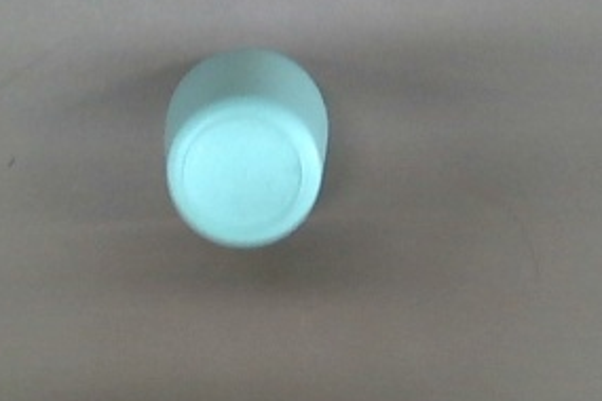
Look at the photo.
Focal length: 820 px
Q1. how wide is the mint-green cup, more than 3 cm?
A1. Yes

Q2. Tell me the distance from the viewpoint to the mint-green cup. Reply in plain English.
A2. The depth of the mint-green cup is 29.9 cm.

